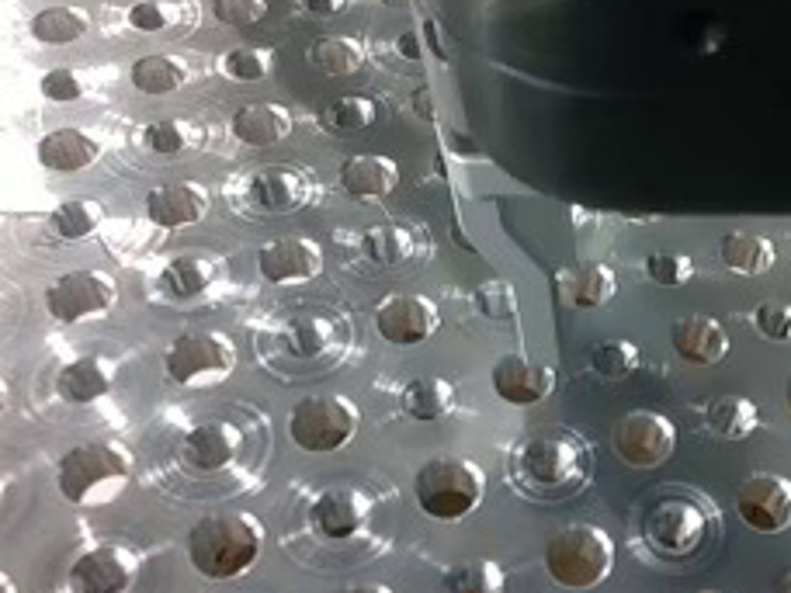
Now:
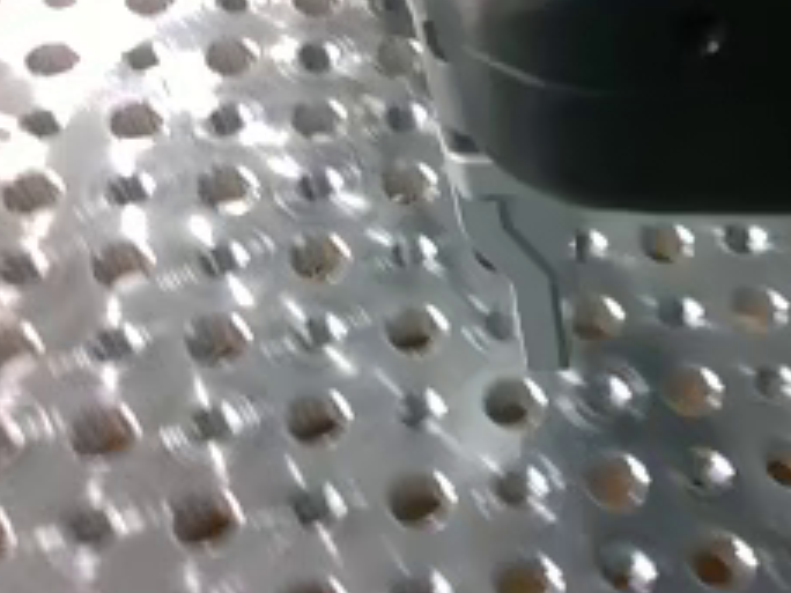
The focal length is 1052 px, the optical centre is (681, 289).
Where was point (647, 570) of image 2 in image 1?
out of view
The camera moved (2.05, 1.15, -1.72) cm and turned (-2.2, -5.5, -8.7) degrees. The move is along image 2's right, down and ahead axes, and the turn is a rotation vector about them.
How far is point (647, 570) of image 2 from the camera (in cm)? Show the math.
Match in image 1: out of view, so can't triangulate
Estimated depth ≈ 15.3 cm
